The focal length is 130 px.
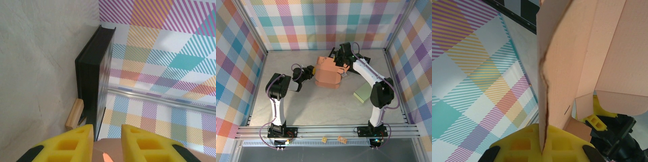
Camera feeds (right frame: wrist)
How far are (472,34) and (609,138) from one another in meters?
0.385

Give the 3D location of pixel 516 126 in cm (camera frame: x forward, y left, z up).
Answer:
(69.0, 11.6, -23.4)

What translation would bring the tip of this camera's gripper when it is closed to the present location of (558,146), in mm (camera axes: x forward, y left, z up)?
(-21, -10, 0)

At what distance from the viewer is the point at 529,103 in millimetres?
714

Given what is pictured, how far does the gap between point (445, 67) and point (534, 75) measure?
28.0cm

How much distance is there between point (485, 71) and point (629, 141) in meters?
0.403

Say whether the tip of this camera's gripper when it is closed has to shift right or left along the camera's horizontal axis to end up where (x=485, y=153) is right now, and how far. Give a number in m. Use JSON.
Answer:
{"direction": "left", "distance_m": 0.025}

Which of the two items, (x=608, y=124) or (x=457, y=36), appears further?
(x=457, y=36)

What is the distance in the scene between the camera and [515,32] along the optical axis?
14.72 inches

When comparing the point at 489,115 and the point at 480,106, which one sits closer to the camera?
the point at 480,106

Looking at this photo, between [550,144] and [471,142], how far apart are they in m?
0.518

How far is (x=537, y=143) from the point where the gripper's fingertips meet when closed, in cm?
2.8

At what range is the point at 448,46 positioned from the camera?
1.010ft

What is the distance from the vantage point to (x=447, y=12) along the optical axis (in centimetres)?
28.3

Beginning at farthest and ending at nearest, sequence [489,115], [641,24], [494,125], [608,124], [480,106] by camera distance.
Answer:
[494,125] → [489,115] → [480,106] → [608,124] → [641,24]

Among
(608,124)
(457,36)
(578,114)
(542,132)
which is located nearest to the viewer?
(542,132)

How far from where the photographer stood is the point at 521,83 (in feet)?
1.920

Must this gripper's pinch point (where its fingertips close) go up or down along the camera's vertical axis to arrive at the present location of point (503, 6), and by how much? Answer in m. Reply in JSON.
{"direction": "up", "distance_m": 0.183}

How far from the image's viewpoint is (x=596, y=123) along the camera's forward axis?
0.240 metres

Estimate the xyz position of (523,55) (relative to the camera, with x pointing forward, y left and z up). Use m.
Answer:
(0.443, 0.052, 0.088)

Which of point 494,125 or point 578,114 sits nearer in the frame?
point 578,114

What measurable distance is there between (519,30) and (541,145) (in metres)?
0.341

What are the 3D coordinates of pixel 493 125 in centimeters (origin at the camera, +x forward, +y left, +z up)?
(54.4, 18.5, -18.4)

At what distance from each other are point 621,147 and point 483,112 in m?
0.418

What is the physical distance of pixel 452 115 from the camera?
38.1 centimetres

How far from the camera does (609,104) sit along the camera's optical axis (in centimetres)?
22.9

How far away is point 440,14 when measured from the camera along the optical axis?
0.275 metres
